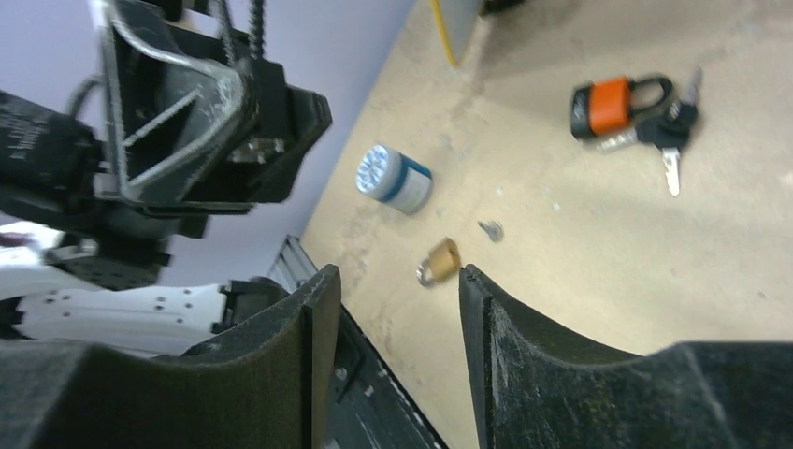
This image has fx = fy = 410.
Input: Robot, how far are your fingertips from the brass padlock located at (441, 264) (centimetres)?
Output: 27.6
